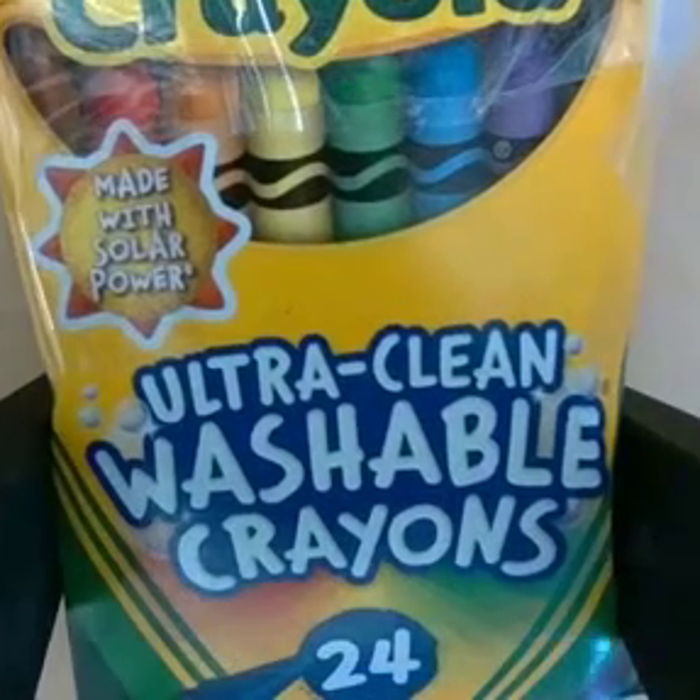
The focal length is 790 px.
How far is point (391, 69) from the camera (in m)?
0.07
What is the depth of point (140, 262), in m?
0.08
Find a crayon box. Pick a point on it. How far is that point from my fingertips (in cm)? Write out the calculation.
Where the fingertips would meet: pixel (319, 406), depth ~ 11.0 cm
Crayon box: pixel (313, 262), depth ~ 7.8 cm
Ahead = object depth - fingertip depth = 7.8 - 11.0 = -3.2 cm
Right of the fingertips ~ -0.3 cm
Down from the fingertips ~ -2.0 cm
Straight-line distance = sqrt(ahead**2 + right**2 + down**2) = sqrt((-3.2)**2 + (-0.3)**2 + (-2.0)**2) = 3.8 cm
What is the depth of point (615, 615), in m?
0.09
